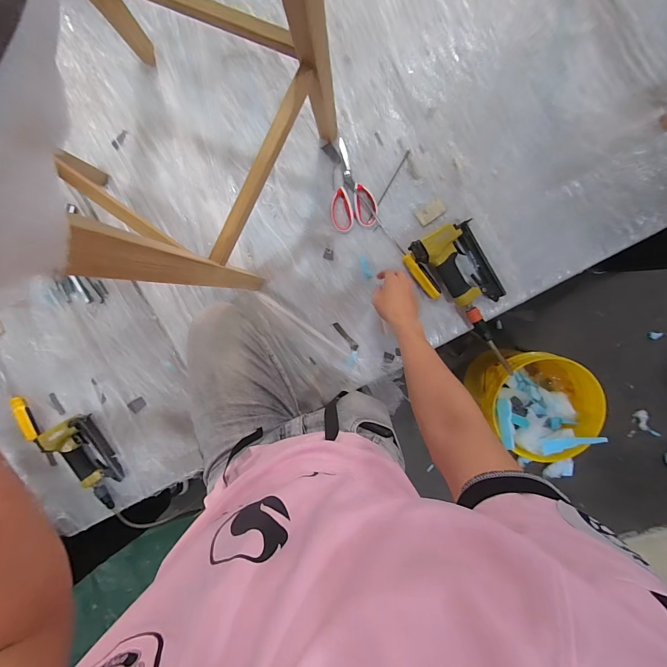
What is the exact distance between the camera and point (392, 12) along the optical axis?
691 millimetres

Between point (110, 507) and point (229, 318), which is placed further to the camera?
point (110, 507)

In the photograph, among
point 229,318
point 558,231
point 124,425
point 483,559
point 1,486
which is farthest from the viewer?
point 124,425

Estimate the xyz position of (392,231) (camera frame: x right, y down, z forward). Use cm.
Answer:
(13.1, -22.5, 73.3)

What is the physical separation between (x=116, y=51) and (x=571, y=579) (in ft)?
3.671

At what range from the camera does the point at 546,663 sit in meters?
0.148

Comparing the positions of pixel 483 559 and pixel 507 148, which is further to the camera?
pixel 507 148

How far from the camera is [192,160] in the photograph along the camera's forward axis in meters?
0.727

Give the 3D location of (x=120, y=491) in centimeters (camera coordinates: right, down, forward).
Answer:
(-53.0, 39.3, 82.9)

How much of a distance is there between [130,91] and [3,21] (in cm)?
76.7

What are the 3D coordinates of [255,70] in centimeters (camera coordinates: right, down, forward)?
(-16.8, -56.8, 71.9)

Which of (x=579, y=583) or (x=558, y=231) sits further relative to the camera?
(x=558, y=231)

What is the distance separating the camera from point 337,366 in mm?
769

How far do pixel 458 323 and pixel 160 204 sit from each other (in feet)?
2.360

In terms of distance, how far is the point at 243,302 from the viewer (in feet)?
2.487

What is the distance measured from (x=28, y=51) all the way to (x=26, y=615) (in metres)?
0.385

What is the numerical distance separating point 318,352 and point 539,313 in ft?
3.098

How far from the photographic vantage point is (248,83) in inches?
28.32

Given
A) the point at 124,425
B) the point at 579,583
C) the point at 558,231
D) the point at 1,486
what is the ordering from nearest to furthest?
the point at 579,583 → the point at 1,486 → the point at 558,231 → the point at 124,425

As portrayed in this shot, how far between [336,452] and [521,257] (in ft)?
1.911

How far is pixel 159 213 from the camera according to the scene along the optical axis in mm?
749

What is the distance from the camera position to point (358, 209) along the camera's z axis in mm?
729

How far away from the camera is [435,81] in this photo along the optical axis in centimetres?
70.2
